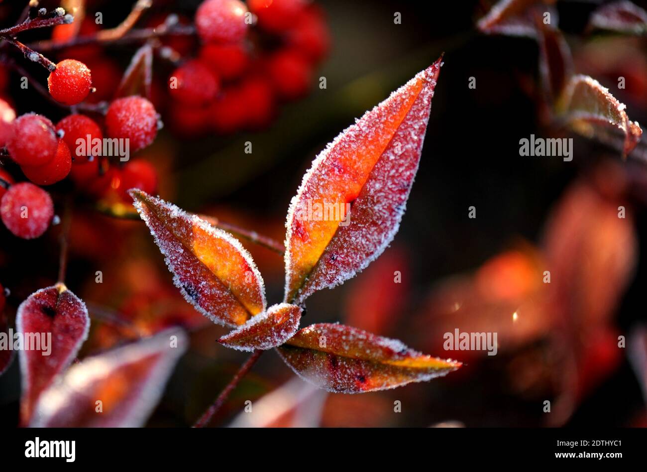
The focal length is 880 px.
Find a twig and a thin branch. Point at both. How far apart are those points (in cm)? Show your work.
Twig: pixel (64, 241), depth ~ 13.6 cm
Thin branch: pixel (228, 390), depth ~ 12.9 cm
Offset across the image ~ 3.4 cm
Depth offset = 13.6 - 12.9 = 0.7 cm
Straight-line distance = sqrt(offset across the image**2 + depth offset**2) = sqrt(3.4**2 + 0.7**2) = 3.5 cm
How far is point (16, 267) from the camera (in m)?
0.15
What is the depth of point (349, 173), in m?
0.12
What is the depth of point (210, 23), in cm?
14.0
